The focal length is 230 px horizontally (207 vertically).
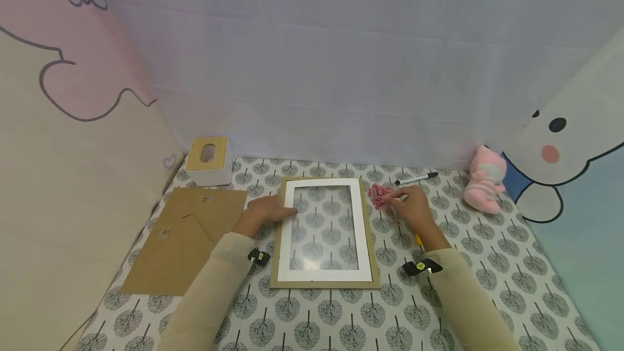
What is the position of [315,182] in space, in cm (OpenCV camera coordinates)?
(0.7, 2.2, 67.6)

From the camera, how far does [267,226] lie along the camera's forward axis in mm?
596

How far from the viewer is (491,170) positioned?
2.048 feet

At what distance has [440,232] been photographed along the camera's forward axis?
491 millimetres

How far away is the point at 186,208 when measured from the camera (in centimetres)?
61.3

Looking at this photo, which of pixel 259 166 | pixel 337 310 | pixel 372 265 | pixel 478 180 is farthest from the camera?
pixel 259 166

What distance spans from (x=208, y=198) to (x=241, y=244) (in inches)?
9.99

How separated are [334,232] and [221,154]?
380 millimetres

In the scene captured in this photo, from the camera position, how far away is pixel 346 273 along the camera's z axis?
524mm

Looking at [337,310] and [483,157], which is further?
[483,157]

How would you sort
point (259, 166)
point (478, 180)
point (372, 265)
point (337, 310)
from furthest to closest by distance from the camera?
point (259, 166)
point (478, 180)
point (372, 265)
point (337, 310)

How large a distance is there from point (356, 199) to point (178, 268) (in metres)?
0.459

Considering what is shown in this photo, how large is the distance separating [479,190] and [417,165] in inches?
7.15

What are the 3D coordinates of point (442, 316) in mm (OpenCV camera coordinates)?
(259, 313, 466)

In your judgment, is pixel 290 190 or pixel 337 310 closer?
pixel 337 310

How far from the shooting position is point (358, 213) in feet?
1.982

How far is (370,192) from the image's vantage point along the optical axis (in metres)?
0.665

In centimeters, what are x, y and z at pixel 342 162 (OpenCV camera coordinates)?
(9.4, -4.6, 73.7)

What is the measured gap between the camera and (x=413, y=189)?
0.559 metres

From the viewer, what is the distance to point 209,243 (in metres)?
0.560

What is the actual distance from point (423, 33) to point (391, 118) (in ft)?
0.691

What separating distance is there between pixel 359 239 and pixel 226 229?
33.2 centimetres
